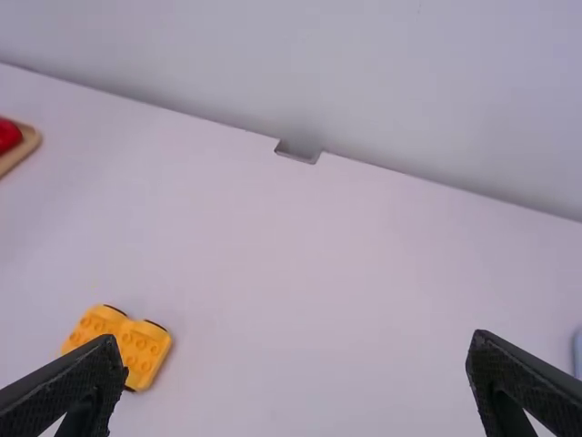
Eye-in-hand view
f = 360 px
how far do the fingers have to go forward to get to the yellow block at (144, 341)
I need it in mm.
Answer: 180 mm
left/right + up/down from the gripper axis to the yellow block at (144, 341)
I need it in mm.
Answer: 141 mm left and 174 mm down
